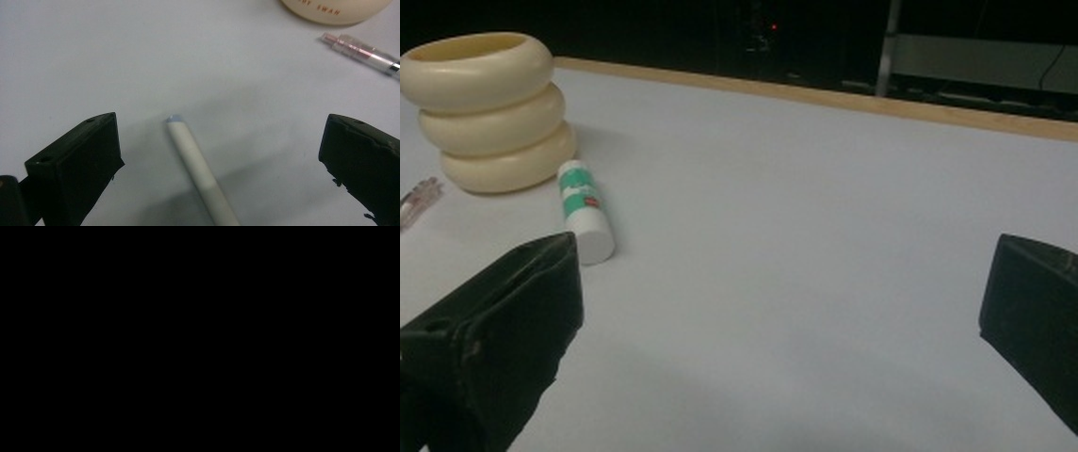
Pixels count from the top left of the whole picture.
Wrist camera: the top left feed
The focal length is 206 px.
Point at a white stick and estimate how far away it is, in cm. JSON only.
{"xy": [198, 170], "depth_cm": 13.7}
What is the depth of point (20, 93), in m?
0.171
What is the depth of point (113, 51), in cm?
18.4
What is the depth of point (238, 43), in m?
0.180
